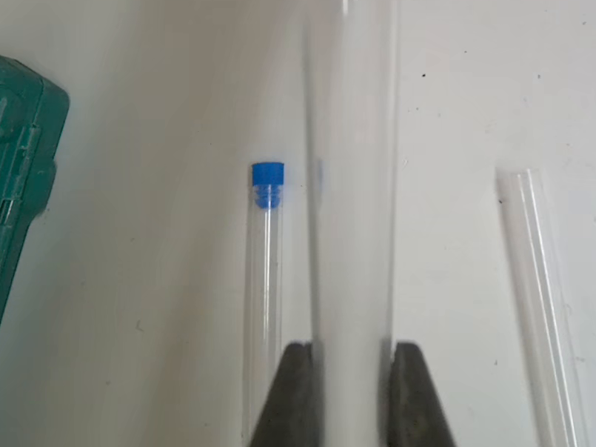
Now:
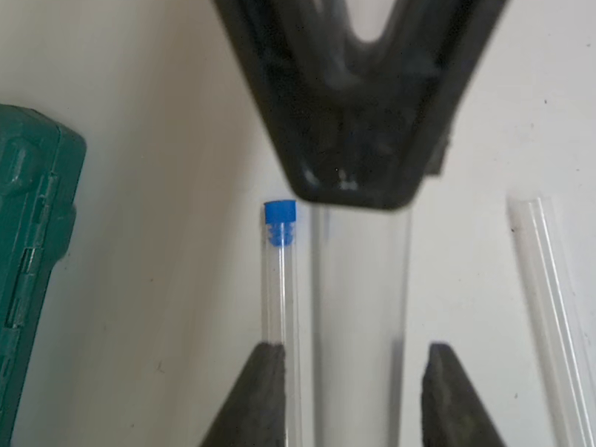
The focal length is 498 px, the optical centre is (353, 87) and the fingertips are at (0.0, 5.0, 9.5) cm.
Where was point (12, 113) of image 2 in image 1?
out of view
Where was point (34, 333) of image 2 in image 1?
[9, 285]
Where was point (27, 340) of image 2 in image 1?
[1, 292]
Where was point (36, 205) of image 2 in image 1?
[16, 156]
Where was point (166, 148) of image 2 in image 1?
[154, 108]
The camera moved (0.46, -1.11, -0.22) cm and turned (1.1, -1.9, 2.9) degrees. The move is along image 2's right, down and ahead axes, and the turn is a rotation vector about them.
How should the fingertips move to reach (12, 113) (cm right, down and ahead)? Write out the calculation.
Same point in image 1: out of view, so can't triangulate
Depth by eye ~ 26.4 cm
Right of the camera = (x - centre x) * depth / focal length = (12 - 353) * 26.4 / 498 = -18.1 cm
Down from the camera = (y - centre y) * depth / focal length = (113 - 87) * 26.4 / 498 = 1.4 cm
Offset = (right, down, depth) - fingertips = (-18.1, 1.4, 26.4) - (0.0, 5.0, 9.5) = (-18.1, -3.6, 16.9) cm
Between the fingers? no
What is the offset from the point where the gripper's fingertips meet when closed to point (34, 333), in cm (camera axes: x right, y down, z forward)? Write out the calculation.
Same point in image 1: (9, 285)
Lens distortion: small, but non-square pixels can throw off triangulation
Depth by eye ~ 27.0 cm
Right of the camera ~ -17.4 cm
Down from the camera ~ 12.5 cm
Offset = (right, down, depth) - fingertips = (-17.4, 12.5, 27.0) - (0.0, 5.0, 9.5) = (-17.4, 7.5, 17.5) cm
Between the fingers? no
